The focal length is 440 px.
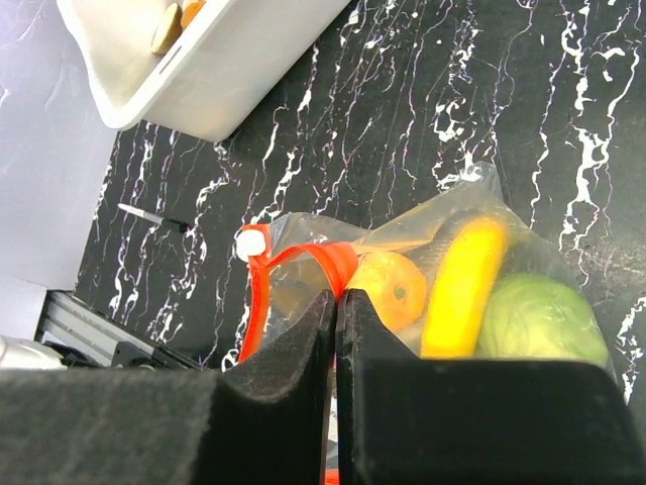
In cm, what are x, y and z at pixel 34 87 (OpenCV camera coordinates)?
(-42.7, -23.1, 69.1)

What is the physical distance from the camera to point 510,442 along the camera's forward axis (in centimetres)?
3.0

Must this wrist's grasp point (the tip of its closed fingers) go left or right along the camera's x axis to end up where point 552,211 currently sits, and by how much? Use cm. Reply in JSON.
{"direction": "right", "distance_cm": 18.8}

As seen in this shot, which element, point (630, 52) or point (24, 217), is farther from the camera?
point (24, 217)

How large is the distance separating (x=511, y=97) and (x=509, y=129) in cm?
3.1

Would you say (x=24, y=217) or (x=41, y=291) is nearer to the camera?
(x=24, y=217)

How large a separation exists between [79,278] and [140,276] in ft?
0.536

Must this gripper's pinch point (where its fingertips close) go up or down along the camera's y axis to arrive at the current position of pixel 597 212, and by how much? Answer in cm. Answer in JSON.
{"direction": "up", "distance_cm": 4.3}

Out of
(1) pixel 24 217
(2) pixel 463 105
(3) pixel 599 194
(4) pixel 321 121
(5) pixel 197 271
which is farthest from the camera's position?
(1) pixel 24 217

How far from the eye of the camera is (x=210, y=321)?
557mm

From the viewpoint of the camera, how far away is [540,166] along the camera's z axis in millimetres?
363

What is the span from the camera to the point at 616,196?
326 mm

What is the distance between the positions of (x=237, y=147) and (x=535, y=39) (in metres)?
0.368

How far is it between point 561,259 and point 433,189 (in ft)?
0.436

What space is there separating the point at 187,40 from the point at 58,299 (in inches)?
21.49

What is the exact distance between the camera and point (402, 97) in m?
0.454

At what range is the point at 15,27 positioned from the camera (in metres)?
0.658

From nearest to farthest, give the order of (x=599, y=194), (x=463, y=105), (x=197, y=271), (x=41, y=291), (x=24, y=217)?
(x=599, y=194)
(x=463, y=105)
(x=197, y=271)
(x=24, y=217)
(x=41, y=291)

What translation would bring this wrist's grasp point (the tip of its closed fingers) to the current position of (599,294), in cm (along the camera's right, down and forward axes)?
(21.1, 2.2, 17.3)

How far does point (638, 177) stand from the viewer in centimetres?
31.9

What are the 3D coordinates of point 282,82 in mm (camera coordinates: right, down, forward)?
(-50, -200, 556)

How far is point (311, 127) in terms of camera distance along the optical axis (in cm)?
51.7

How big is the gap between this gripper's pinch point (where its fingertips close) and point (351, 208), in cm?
32.3

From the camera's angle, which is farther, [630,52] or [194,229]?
[194,229]

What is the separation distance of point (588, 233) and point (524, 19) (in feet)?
0.694

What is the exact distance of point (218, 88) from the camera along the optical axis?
1.653 feet

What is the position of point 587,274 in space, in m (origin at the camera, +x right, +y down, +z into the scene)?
(0.211, 0.025, 0.329)
